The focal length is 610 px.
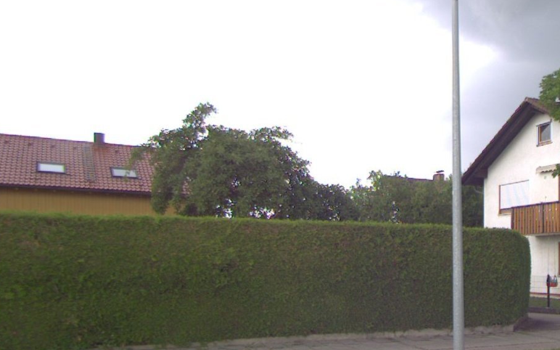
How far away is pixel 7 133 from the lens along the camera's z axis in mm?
34462

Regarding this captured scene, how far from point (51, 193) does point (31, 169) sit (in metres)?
1.35

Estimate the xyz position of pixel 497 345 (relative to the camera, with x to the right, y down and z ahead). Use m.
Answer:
(3.92, 2.95, 10.33)

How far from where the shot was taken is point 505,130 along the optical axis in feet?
87.8

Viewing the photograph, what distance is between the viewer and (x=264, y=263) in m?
10.6

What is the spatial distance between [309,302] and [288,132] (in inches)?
371

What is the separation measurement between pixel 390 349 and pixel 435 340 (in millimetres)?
1469

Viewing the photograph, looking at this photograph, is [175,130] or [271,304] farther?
[175,130]

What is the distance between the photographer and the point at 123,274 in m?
9.77

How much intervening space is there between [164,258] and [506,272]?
23.8ft

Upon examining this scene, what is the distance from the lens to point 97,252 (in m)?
9.67

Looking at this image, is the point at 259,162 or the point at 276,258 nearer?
the point at 276,258

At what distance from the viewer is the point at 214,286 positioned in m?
10.3

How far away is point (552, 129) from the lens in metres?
24.6

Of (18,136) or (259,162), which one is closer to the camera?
(259,162)

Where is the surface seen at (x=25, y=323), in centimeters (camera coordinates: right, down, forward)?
(-367, 213, 955)

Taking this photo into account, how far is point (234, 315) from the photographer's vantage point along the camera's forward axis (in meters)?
10.6

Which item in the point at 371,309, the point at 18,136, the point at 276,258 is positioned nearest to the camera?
the point at 276,258

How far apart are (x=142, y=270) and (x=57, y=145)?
1036 inches

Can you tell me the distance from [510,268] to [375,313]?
11.4ft

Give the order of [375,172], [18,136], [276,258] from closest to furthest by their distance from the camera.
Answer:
[276,258] → [18,136] → [375,172]

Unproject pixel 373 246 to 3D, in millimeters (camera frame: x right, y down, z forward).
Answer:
(1776, 1294, 11394)

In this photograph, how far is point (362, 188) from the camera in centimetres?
3725
